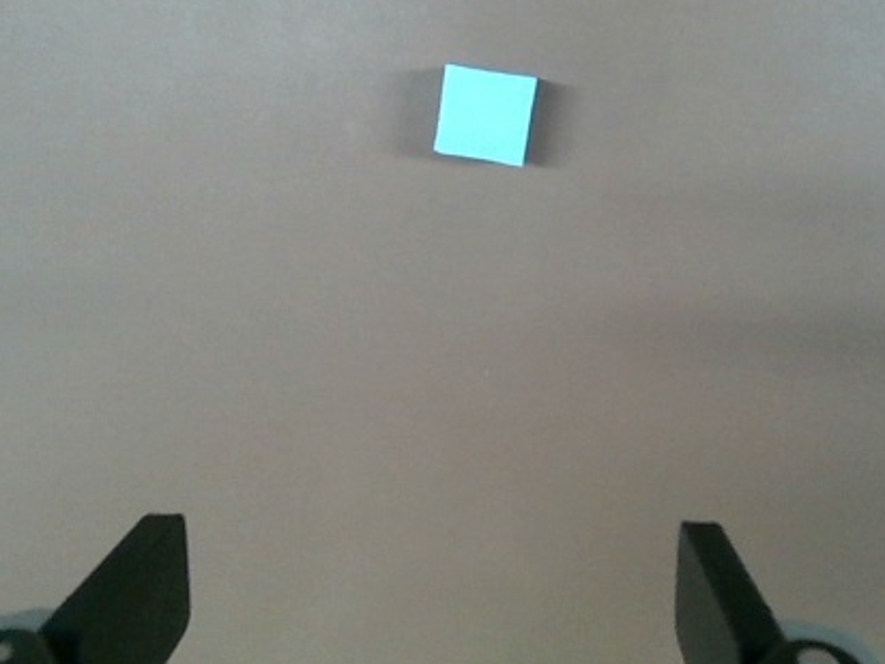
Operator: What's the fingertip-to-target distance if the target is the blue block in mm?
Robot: 418 mm
